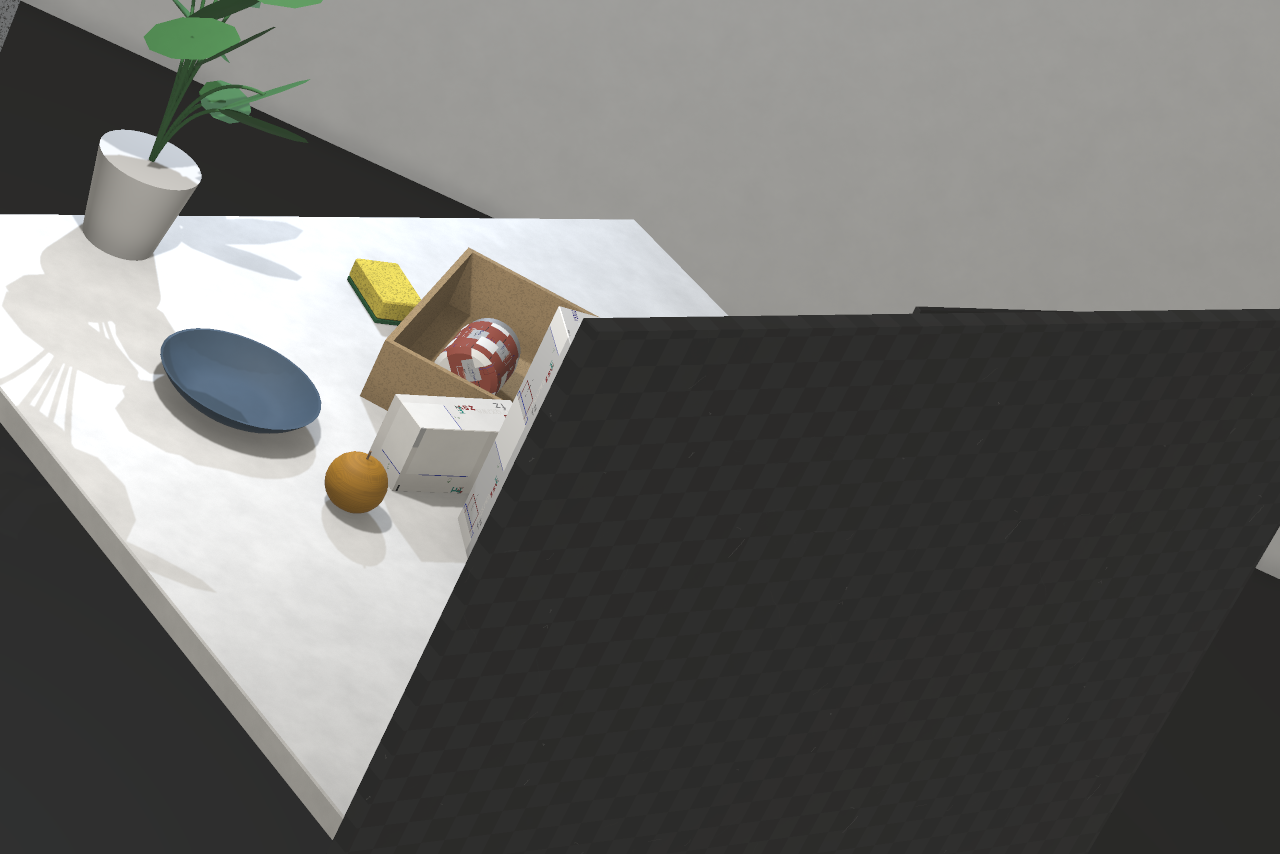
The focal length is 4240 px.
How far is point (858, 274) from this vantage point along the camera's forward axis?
7063 mm

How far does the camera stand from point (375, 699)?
13.480ft

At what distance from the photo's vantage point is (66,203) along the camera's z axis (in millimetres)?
6539

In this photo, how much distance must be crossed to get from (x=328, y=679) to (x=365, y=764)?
0.13 metres

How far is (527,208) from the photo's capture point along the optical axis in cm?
709.5

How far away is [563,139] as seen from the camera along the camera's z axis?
7.03m

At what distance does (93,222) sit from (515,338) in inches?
18.98

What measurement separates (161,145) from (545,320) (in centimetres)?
50.5

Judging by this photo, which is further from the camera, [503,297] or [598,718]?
[503,297]

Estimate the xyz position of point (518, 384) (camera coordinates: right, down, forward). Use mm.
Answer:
(-137, -48, 4761)

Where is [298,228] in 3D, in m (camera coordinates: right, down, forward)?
(-0.392, -0.228, 4.864)

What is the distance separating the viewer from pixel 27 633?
5525 mm

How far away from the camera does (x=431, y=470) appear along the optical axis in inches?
175.76

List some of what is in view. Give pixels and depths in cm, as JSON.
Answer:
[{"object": "box", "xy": [437, 441], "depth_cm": 444.1}, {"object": "jar", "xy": [483, 354], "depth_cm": 462.1}]

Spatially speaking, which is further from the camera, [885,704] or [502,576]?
[885,704]

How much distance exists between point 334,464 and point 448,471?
163 millimetres

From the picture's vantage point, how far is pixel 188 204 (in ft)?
21.99

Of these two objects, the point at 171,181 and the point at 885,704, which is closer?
the point at 885,704
